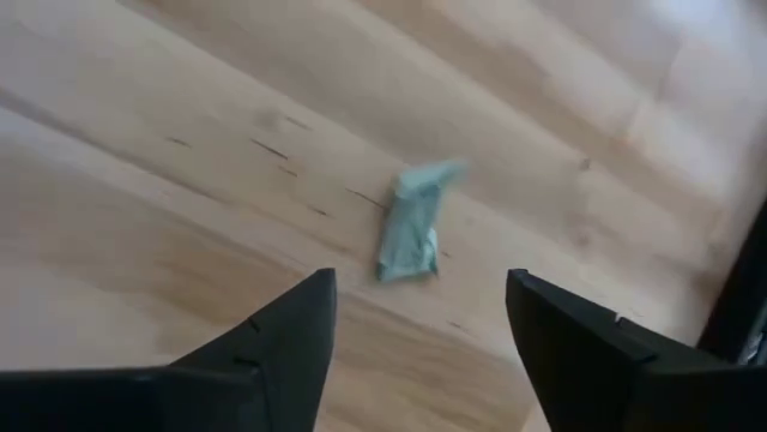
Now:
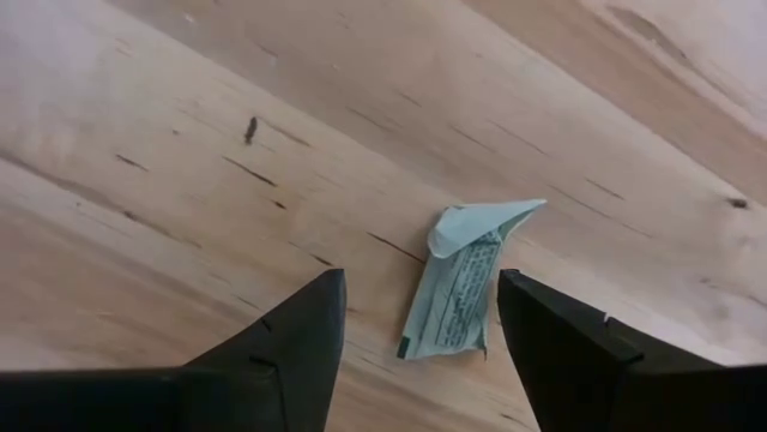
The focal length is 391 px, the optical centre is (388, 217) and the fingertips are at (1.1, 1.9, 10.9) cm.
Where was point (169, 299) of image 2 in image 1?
[212, 247]
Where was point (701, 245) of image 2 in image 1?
[566, 193]
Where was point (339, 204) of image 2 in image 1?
[331, 171]
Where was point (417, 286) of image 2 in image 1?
[385, 227]
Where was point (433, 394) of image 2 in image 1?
[402, 309]
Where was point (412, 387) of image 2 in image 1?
[386, 304]
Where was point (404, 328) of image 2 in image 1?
[379, 258]
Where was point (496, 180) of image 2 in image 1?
[430, 149]
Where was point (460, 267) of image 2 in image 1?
[416, 211]
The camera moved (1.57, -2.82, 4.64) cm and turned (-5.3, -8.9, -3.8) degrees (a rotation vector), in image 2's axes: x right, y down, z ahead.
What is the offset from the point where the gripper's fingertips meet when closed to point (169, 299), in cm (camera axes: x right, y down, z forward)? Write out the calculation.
In image 1: (212, 247)
Lens distortion: small
With the camera's turn undone = (212, 247) rotated by (5.3, 8.9, 3.8) degrees = (281, 201)
Disparity in x = 281 − 169 = 112 px
Pixels from centre = 281 − 388 = -107 px
Depth = (focal length × move right − pixels from centre × move ahead) / disparity = (391 × 1.57 − (-107) × 4.64) / 112 = (613.87 − (-496.48)) / 112 = 1110.35 / 112 = 9.9 cm
Right of the camera = (x − centre x) × depth / focal length = (169 − 388) × 9.9 / 391 = -5.5 cm
Down from the camera = (y − centre y) × depth / focal length = (299 − 217) × 9.9 / 391 = 2.1 cm
Offset = (right, down, depth) − fingertips = (-5.5, 2.1, 9.9) − (1.1, 1.9, 10.9) = (-6.6, 0.2, -1.0) cm
Would the fingertips close on that exact spot? no
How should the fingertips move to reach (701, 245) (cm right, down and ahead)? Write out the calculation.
In image 1: (566, 193)
Lens distortion: small
With the camera's turn undone = (566, 193) rotated by (5.3, 8.9, 3.8) degrees = (650, 168)
Disparity in y = 168 − 245 = -77 px
Pixels from centre = 168 − 217 = -49 px
Depth = (focal length × move down − pixels from centre × move ahead) / disparity = (391 × (-2.82) − (-49) × 4.64) / (-77) = (-1102.62 − (-227.36)) / (-77) = -875.26 / (-77) = 11.4 cm
Right of the camera ≈ 9.3 cm
Down from the camera ≈ 0.8 cm
Offset = (right, down, depth) − fingertips = (9.3, 0.8, 11.4) − (1.1, 1.9, 10.9) = (8.2, -1.1, 0.5) cm
Would the fingertips close on that exact spot? no
